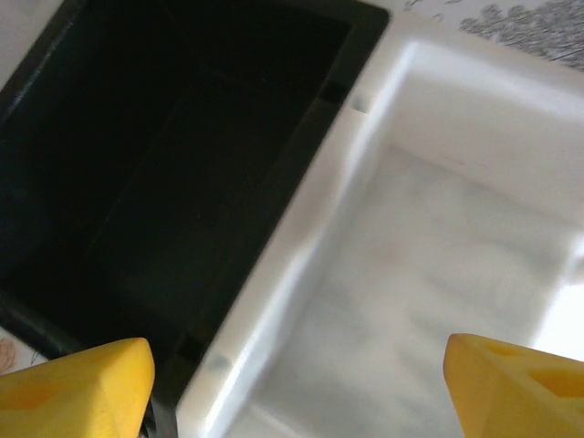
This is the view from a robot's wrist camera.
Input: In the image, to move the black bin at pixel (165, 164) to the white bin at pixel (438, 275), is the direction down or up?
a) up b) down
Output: b
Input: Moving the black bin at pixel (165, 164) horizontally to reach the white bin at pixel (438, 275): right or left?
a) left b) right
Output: b
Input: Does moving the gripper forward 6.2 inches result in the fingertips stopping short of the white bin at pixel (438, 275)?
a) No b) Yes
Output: a
